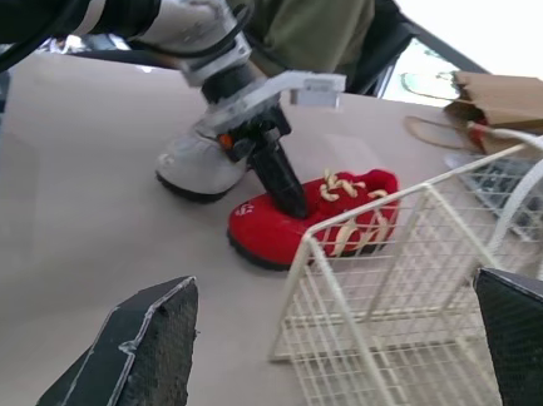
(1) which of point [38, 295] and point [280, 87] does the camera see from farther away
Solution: Point [280, 87]
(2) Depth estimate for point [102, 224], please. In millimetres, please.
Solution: About 391 millimeters
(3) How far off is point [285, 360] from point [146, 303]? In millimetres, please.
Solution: About 257 millimeters
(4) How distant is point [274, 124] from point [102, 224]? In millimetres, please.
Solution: About 158 millimeters
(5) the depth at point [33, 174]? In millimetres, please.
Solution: About 424 millimeters
